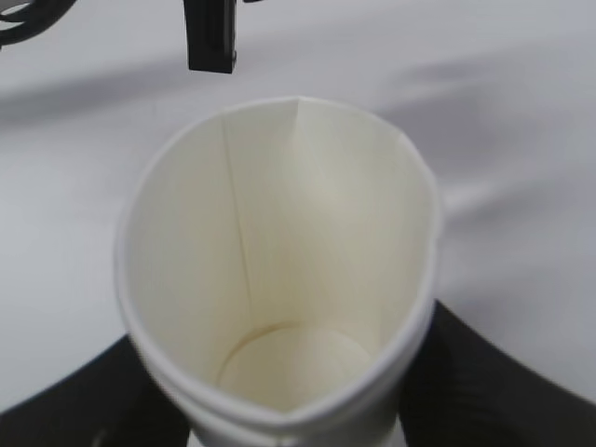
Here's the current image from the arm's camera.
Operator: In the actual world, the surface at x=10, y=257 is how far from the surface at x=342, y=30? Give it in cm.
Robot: about 34.9 cm
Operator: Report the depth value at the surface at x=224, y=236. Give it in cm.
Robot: about 12.6 cm
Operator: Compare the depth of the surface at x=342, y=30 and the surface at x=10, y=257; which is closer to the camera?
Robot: the surface at x=10, y=257
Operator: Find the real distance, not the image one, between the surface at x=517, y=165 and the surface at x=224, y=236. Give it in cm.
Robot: about 22.9 cm
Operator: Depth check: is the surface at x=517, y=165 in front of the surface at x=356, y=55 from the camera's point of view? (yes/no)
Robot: yes
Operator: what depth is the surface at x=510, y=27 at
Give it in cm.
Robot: about 41.9 cm
